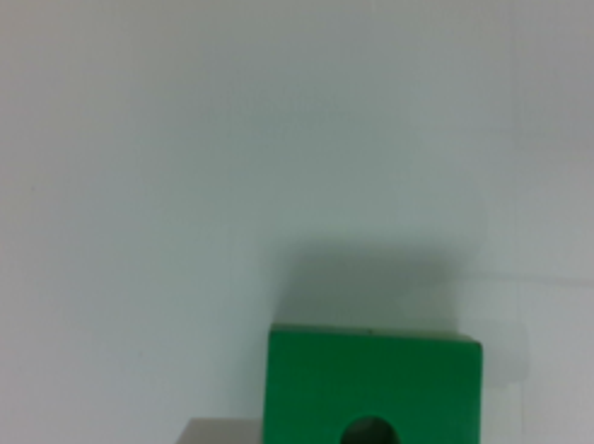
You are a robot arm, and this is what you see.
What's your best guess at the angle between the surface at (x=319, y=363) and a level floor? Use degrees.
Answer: ~4°
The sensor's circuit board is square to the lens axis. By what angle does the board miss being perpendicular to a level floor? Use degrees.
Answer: ~85°
